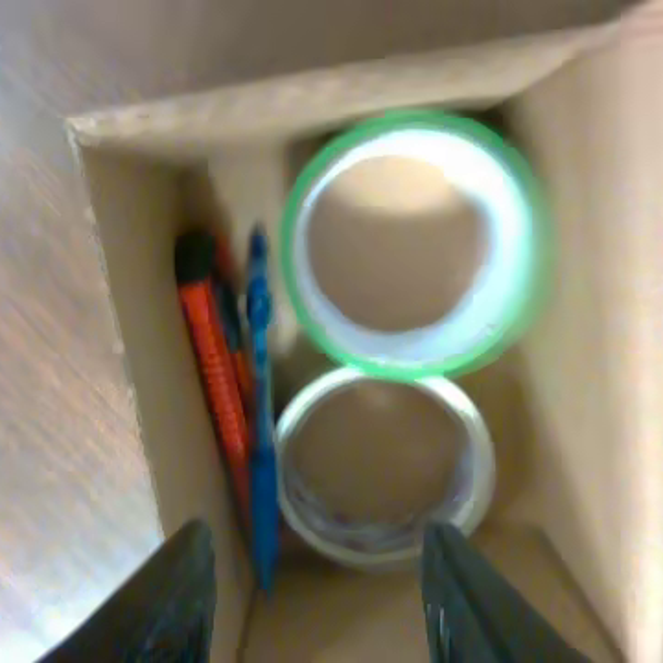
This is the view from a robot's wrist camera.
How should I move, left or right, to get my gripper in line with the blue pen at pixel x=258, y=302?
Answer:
Confirmed: left.
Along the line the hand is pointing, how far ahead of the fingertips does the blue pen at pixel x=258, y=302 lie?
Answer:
Around 16.1 cm forward.
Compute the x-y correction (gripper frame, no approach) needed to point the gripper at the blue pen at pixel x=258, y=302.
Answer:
Go 2.7 cm left and 2.3 cm down.
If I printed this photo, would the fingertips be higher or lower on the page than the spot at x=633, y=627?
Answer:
In the photo, the fingertips appear higher than the spot at x=633, y=627.
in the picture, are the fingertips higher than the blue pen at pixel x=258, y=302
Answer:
No.
